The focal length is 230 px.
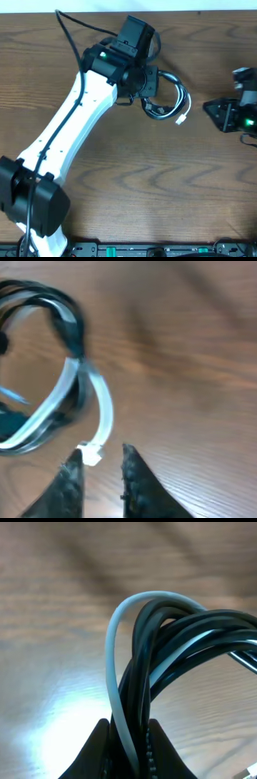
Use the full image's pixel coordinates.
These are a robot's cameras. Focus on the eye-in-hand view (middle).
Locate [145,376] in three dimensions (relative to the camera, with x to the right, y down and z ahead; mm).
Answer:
(22, -18, 320)

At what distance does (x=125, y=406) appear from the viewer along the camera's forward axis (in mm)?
323

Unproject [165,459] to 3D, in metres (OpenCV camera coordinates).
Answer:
(0.043, 0.083, 0.283)

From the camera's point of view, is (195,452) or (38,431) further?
(195,452)

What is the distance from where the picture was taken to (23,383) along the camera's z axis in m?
0.442

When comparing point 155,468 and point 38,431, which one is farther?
point 155,468

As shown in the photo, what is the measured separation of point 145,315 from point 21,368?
0.278m

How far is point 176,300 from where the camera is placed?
1.066 feet

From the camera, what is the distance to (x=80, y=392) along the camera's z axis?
0.141 metres

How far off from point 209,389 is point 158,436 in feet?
0.264

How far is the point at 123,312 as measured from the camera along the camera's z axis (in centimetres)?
36.2

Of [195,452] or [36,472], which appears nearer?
[195,452]

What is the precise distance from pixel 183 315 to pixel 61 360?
0.218m

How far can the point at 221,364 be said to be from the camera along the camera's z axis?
279 millimetres

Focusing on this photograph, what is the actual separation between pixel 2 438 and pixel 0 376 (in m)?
0.398

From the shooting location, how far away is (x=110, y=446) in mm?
320

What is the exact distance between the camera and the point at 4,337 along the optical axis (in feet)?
0.578

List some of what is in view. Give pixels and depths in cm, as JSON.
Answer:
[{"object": "counter", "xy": [228, 368], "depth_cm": 27.4}]
